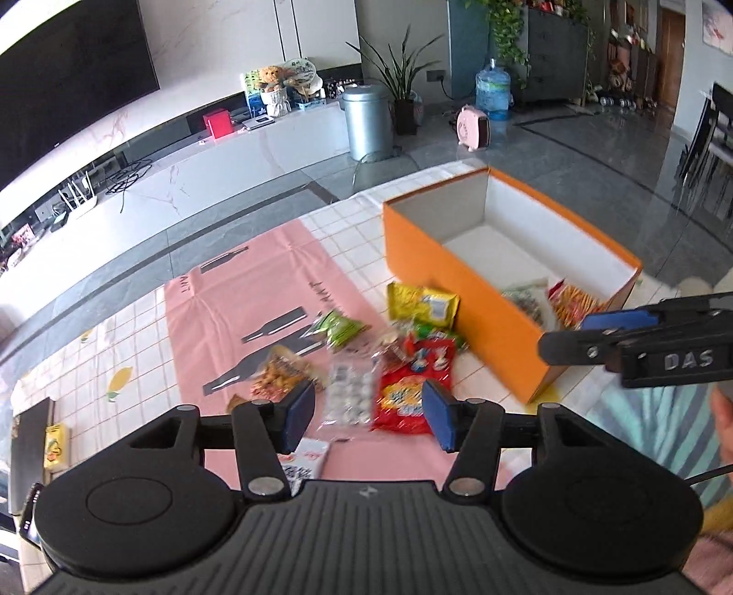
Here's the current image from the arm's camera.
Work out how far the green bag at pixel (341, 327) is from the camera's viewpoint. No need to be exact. The green bag at pixel (341, 327) lies at roughly 39 cm from the camera.
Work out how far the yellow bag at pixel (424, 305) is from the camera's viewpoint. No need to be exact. The yellow bag at pixel (424, 305) lies at roughly 40 cm from the camera.
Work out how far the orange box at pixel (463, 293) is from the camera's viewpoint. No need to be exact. The orange box at pixel (463, 293) lies at roughly 36 cm from the camera.
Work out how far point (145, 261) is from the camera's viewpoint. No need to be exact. Point (145, 261) lies at roughly 133 cm from the camera.
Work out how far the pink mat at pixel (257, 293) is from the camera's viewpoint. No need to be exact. The pink mat at pixel (257, 293) lies at roughly 51 cm from the camera.
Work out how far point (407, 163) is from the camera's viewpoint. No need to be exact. Point (407, 163) lies at roughly 166 cm from the camera.
